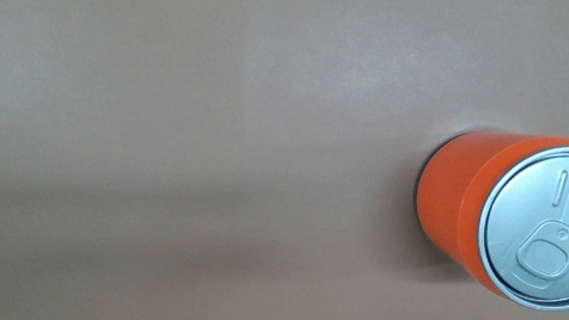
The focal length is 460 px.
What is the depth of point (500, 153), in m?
0.466
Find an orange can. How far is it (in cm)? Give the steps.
Position in the image: (540, 214)
Opposite edges: (494, 292), (566, 138)
Apparent size = √((566 - 494)² + (292 - 138)²) = 170 px
True size ≈ 16.4 cm
Depth = focal length × true size / apparent size = 460 × 16.4 / 170 = 44.4 cm
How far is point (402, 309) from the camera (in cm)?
67.5
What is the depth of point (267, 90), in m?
0.618
